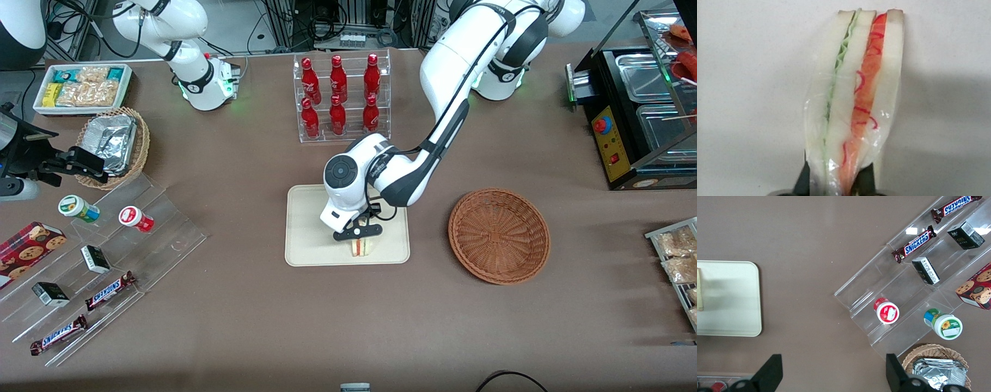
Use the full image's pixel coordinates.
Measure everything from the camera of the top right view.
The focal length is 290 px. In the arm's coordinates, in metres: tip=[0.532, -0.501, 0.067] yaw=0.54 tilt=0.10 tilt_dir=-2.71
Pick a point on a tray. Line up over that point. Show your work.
Tray: at (731, 48)
Going straight down, the gripper lands at: (839, 176)
Offset right in the image ≈ -0.092 m
Offset up in the image ≈ 0.069 m
Image right, in the arm's axes = (cos(yaw), sin(yaw)) = (cos(0.54), sin(0.54)) = (0.858, 0.514)
Image up, in the arm's axes = (-sin(yaw), cos(yaw)) = (-0.514, 0.858)
Move = offset right × image right + offset up × image up = -0.092 × (0.858, 0.514) + 0.069 × (-0.514, 0.858) = (-0.114, 0.012) m
Target = tip + move = (0.532, -0.501) + (-0.114, 0.012) = (0.418, -0.489) m
Length of the move = √((-0.114)² + 0.012²) = 0.115 m
Lined up to begin with (within 0.02 m)? 0.115 ≥ 0.02, so no
